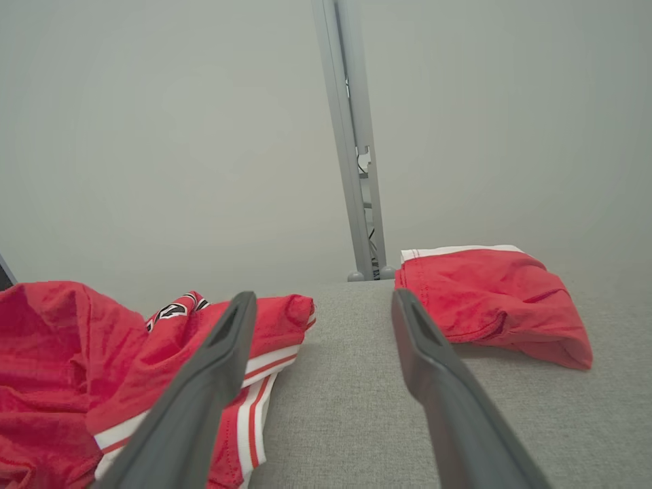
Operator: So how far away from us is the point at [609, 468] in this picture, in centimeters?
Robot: 16.8 cm
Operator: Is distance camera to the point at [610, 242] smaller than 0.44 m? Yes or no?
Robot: no
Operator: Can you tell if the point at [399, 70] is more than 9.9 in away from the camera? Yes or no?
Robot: yes
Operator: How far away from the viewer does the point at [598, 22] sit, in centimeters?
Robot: 52.2 cm
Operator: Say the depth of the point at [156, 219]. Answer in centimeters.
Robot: 76.7 cm
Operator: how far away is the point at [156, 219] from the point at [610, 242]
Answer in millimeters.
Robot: 947 mm
